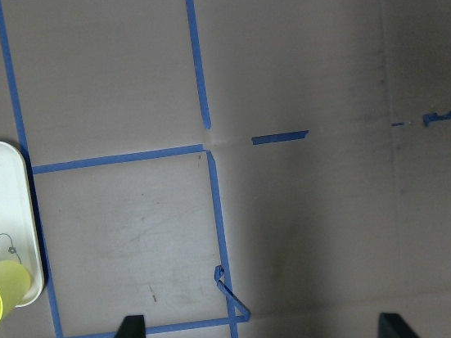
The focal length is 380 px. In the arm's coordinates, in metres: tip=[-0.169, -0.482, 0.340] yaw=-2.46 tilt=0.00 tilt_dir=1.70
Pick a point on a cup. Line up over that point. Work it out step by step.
Cup: pixel (0, 283)
Going straight down, the gripper lands at: (244, 197)
Offset right in the image ≈ -0.287 m
Offset up in the image ≈ -0.089 m
Image right, in the arm's axes = (cos(yaw), sin(yaw)) = (cos(-2.46), sin(-2.46)) = (-0.777, -0.630)
Image up, in the arm's axes = (-sin(yaw), cos(yaw)) = (0.630, -0.777)
Move = offset right × image right + offset up × image up = -0.287 × (-0.777, -0.630) + (-0.089) × (0.630, -0.777) = (0.167, 0.250) m
New position = tip + move = (-0.169, -0.482) + (0.167, 0.250) = (-0.002, -0.232) m
Length of the move = √(0.167² + 0.250²) = 0.301 m
Already lined up (within 0.02 m)? 0.301 ≥ 0.02, so no
